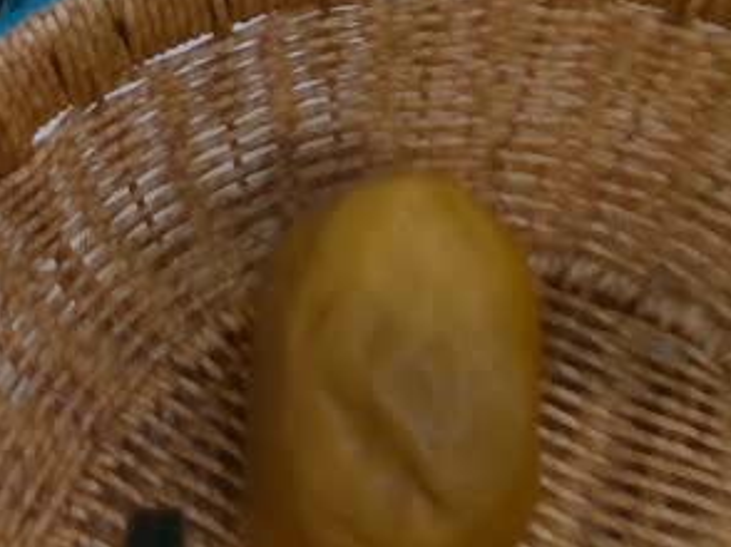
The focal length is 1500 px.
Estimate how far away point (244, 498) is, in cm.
29.1
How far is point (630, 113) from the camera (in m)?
0.322
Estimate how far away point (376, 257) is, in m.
0.275
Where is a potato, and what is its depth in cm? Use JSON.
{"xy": [394, 406], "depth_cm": 26.4}
